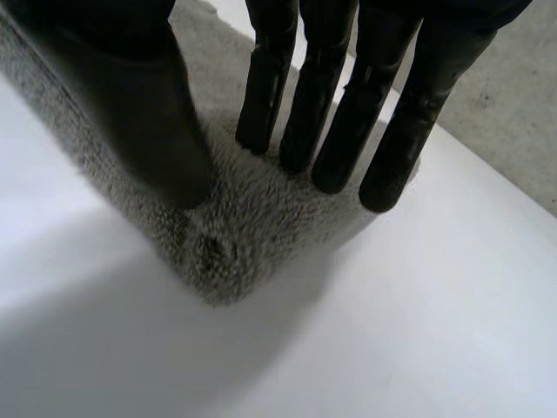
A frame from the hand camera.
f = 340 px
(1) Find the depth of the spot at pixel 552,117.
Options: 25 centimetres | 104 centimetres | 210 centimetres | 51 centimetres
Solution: 51 centimetres
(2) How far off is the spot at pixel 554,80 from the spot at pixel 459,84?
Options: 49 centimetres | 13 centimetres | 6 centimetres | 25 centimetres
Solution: 13 centimetres
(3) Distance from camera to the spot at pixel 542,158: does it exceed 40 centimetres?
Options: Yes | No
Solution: Yes
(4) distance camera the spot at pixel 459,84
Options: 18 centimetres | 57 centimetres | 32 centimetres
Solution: 57 centimetres
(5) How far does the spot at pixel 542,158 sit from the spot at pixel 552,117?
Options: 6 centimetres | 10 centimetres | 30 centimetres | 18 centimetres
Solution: 6 centimetres
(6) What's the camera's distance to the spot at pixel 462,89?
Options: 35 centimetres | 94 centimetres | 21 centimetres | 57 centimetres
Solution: 57 centimetres
